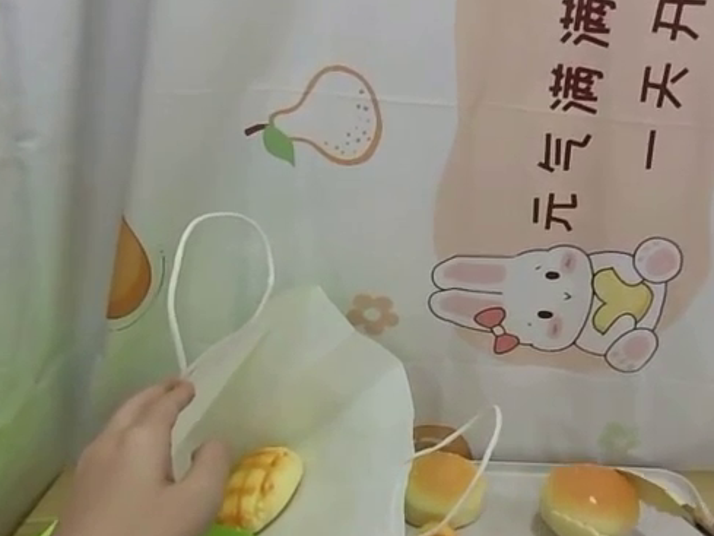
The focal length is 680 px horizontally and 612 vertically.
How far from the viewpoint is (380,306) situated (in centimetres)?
67.6

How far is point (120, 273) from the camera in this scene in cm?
65.8

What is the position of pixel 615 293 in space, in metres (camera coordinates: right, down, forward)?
(0.254, 0.028, 0.639)

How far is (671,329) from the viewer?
651mm

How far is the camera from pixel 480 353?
27.31 inches

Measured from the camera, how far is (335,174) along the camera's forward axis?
2.090ft

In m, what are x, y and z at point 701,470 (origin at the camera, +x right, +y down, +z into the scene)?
(0.393, 0.259, 0.719)

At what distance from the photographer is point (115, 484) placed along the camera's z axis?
0.327m

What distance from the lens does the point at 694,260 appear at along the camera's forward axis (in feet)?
2.045

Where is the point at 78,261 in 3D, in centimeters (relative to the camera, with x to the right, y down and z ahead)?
(-24.9, -0.5, 67.0)

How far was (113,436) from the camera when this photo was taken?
35.7 centimetres

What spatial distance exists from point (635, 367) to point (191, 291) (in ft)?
1.542

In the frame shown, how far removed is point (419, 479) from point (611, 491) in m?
0.184

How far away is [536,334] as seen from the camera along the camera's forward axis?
2.212ft

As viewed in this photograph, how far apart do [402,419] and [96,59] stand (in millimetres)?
413

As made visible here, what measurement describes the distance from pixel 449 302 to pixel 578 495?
0.777 feet
